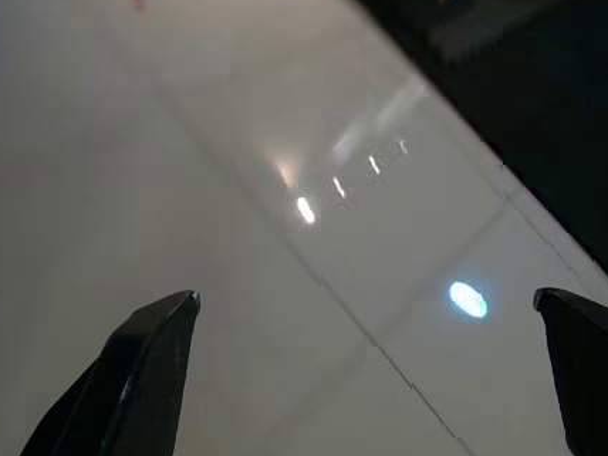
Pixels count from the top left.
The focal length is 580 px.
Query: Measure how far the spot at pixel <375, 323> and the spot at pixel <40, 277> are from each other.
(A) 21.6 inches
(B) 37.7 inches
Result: A
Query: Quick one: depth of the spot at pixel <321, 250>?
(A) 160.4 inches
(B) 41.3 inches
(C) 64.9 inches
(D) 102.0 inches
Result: B
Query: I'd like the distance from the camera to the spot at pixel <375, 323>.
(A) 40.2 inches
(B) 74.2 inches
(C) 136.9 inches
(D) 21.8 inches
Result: A
